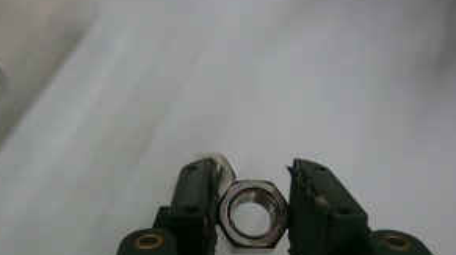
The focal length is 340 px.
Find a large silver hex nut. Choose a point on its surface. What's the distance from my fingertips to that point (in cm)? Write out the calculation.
Where the fingertips would meet: at (249, 199), depth ~ 11.4 cm
Large silver hex nut: at (259, 193), depth ~ 9.0 cm
Ahead = object depth - fingertip depth = 9.0 - 11.4 = -2.4 cm
Right of the fingertips ~ 0.1 cm
Down from the fingertips ~ -0.3 cm
Total distance = sqrt(ahead**2 + right**2 + down**2) = sqrt((-2.4)**2 + 0.1**2 + (-0.3)**2) = 2.4 cm
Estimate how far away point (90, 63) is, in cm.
18.2
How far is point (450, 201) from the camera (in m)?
0.155
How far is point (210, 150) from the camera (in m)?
0.163
